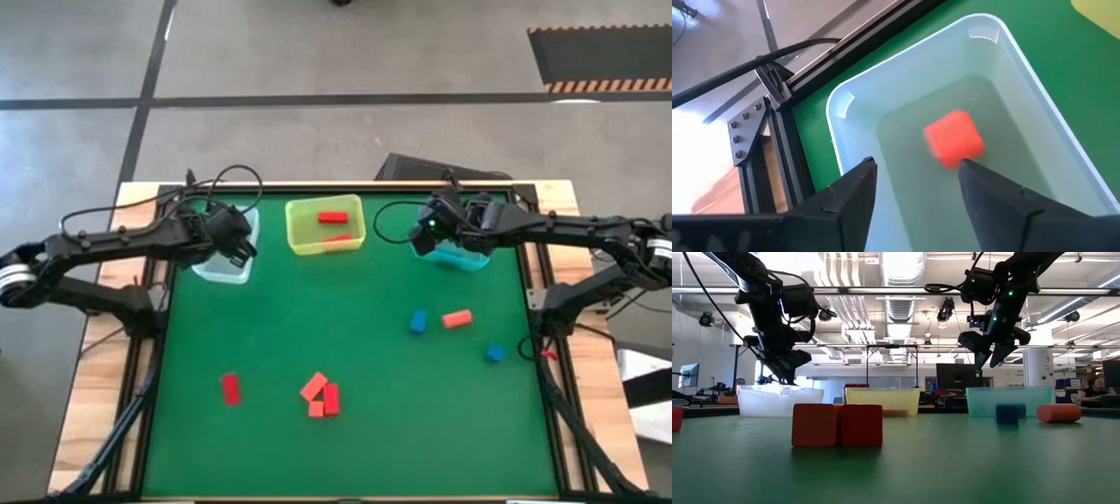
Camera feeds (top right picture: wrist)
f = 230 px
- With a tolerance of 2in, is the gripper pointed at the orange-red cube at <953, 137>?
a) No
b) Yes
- b
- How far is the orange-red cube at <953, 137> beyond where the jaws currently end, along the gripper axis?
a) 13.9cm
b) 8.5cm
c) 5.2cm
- c
